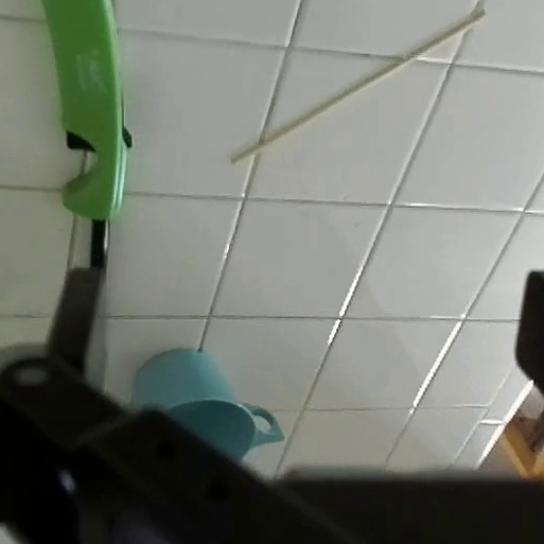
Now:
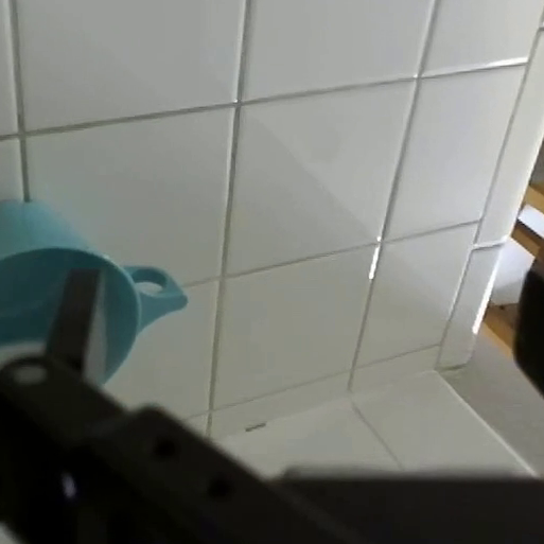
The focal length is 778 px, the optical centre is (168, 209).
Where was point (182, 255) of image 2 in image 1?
[282, 392]
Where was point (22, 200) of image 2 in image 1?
[197, 350]
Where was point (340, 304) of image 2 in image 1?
[376, 441]
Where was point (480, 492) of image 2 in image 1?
on the gripper
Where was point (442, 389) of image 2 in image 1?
hidden
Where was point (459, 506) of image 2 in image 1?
on the gripper
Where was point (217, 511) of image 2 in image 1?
on the gripper
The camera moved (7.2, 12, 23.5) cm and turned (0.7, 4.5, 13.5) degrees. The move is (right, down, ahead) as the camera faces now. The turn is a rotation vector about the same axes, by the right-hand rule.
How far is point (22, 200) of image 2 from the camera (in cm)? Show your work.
In image 1: (197, 350)
Lens distortion: small
Corrected for the turn = (197, 350) rotated by (-0.7, -4.5, -13.5) degrees = (170, 356)
Disparity in y = 356 - 200 = 156 px
Pixels from centre = 356 - 209 = 147 px
Depth = (focal length × move down - pixels from centre × move ahead) / disparity = (778 × 12 - 147 × 23.5) / 156 = (9336 - 3454.5) / 156 = 5881.5 / 156 = 37.7 cm
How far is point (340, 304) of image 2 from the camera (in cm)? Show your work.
In image 1: (376, 441)
Lens distortion: small
Corrected for the turn = (376, 441) rotated by (-0.7, -4.5, -13.5) degrees = (361, 399)
Disparity in y = 399 - 304 = 95 px
Pixels from centre = 399 - 209 = 190 px
Depth = (focal length × move down - pixels from centre × move ahead) / disparity = (778 × 12 - 190 × 23.5) / 95 = (9336 - 4465) / 95 = 4871 / 95 = 51.3 cm
